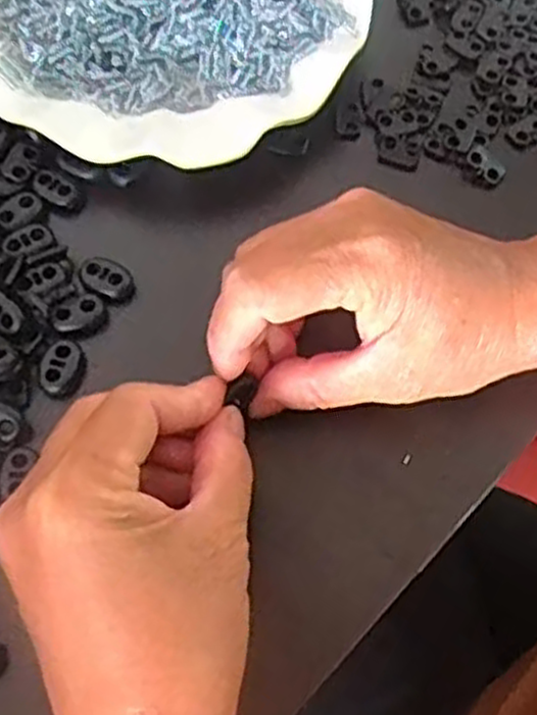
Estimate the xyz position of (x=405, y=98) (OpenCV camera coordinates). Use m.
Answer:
(0.062, -0.117, 0.367)

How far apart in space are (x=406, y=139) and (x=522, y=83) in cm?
6.3

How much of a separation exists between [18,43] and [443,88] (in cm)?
18.9

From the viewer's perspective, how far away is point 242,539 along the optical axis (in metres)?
0.26

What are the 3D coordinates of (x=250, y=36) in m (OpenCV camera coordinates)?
(-0.008, -0.142, 0.363)

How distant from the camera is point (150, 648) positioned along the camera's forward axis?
22.1cm

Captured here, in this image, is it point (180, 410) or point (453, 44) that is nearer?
point (180, 410)

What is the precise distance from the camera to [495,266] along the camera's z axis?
275mm

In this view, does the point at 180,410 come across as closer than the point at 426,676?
Yes

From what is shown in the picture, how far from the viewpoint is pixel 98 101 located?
1.178 ft

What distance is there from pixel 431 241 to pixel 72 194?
161 millimetres

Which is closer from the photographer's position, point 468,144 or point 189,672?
point 189,672

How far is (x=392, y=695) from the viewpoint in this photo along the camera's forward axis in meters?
0.42

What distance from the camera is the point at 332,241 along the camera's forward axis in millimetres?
257

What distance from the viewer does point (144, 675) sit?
0.22 m

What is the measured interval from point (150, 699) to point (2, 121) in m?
0.25

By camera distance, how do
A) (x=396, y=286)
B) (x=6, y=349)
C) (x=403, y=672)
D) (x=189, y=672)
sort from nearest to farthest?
(x=189, y=672)
(x=396, y=286)
(x=6, y=349)
(x=403, y=672)

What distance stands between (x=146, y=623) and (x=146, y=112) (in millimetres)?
227

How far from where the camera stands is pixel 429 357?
0.27 m

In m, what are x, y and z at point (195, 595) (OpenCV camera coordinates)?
(-0.021, 0.068, 0.231)

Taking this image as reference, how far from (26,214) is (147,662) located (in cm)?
20.1

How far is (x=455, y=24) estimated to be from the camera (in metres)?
0.39

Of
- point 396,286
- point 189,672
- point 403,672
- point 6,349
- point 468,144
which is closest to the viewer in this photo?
point 189,672
